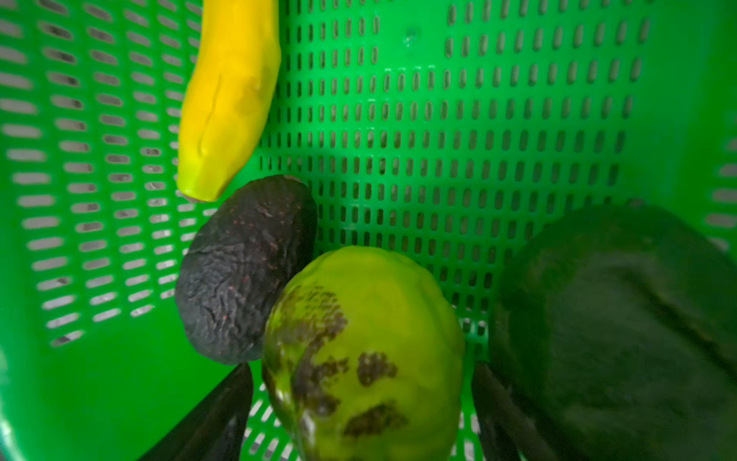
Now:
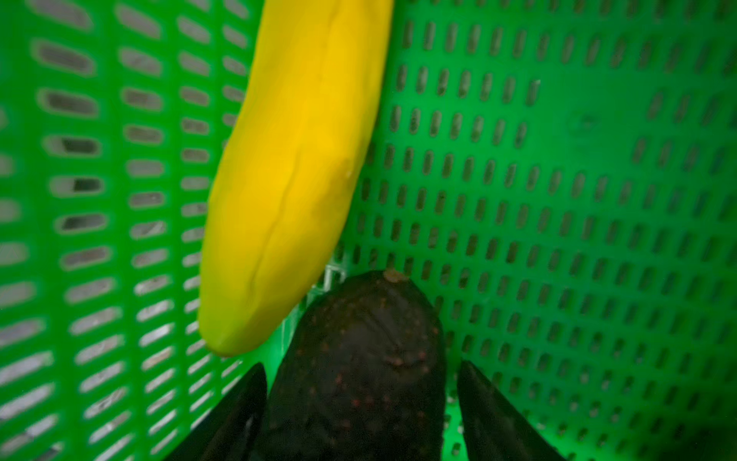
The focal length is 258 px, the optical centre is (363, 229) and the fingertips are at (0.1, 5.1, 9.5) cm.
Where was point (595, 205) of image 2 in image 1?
[427, 93]
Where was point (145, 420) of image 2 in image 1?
[156, 276]
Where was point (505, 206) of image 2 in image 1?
[373, 106]
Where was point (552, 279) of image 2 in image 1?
[413, 155]
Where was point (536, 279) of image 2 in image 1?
[403, 156]
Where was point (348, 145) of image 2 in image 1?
[253, 68]
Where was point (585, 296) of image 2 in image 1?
[437, 163]
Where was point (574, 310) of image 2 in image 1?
[430, 175]
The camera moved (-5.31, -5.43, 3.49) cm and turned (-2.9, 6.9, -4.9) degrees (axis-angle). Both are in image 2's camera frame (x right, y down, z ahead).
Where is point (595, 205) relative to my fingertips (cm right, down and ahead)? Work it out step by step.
In image 1: (427, 93)
Lens distortion: small
Corrected for the turn = (427, 93) rotated by (2.9, -6.9, 4.9) degrees = (408, 84)
Shift in x = 408 - 595 = -187 px
Pixels from centre = 408 - 363 = 45 px
Depth = (focal length · move right - pixels from centre · move ahead) / shift = (258 · (-5.31) - 45 · 3.49) / (-187) = (-1369.98 - 157.05) / (-187) = -1527.03 / (-187) = 8.2 cm
Right of the camera = (x - centre x) · depth / focal length = (595 - 363) · 8.2 / 258 = 7.4 cm
Down from the camera = (y - centre y) · depth / focal length = (205 - 229) · 8.2 / 258 = -0.8 cm
Offset = (right, down, depth) - fingertips = (7.4, -0.8, 8.2) - (0.1, 5.1, 9.5) = (7.3, -5.9, -1.3) cm
Between the fingers? no
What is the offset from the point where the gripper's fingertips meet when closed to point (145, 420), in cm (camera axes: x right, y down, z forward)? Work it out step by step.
In image 1: (156, 276)
Lens distortion: small
Corrected for the turn = (156, 276) rotated by (2.9, -6.9, 4.9) degrees = (98, 246)
Shift in y = 246 - 420 = -174 px
Pixels from centre = 246 - 229 = 17 px
Depth = (focal length · move down - pixels from centre · move ahead) / shift = (258 · (-5.43) - 17 · 3.49) / (-174) = (-1400.94 - 59.33) / (-174) = -1460.27 / (-174) = 8.4 cm
Right of the camera ≈ -7.1 cm
Down from the camera ≈ 5.8 cm
Offset = (right, down, depth) - fingertips = (-7.1, 5.8, 8.4) - (0.1, 5.1, 9.5) = (-7.2, 0.7, -1.1) cm
Between the fingers? no
